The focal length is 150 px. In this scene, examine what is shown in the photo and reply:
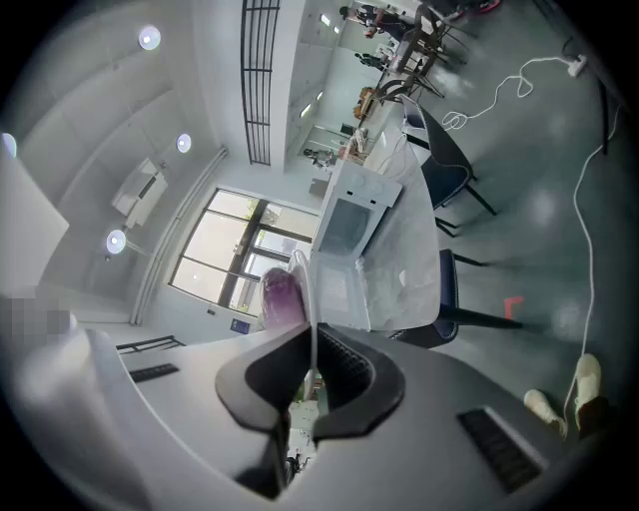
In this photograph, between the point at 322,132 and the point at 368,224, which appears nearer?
the point at 368,224

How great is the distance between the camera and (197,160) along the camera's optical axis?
3686mm

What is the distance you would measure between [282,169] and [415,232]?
4867 mm

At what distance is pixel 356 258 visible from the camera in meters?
0.741

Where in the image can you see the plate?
[302, 286]

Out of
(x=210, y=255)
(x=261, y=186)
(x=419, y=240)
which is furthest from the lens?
(x=261, y=186)

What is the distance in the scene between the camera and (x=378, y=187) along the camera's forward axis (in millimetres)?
493

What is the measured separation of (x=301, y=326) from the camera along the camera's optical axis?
0.099 meters

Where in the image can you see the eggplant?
(282, 298)

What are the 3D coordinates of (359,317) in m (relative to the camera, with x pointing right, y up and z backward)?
(0.147, -0.231, -0.502)

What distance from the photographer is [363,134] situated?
2.287 m

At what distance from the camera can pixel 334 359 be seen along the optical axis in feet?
0.270

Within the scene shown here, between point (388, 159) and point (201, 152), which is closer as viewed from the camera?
point (388, 159)

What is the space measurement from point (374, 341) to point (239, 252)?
14.257ft

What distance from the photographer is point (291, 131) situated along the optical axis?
350.6 cm

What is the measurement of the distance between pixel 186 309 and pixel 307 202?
4.421m

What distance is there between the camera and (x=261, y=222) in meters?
4.173

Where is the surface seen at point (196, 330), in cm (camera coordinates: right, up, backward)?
(-302.3, -193.2, -288.6)

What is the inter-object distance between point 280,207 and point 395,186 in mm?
4319
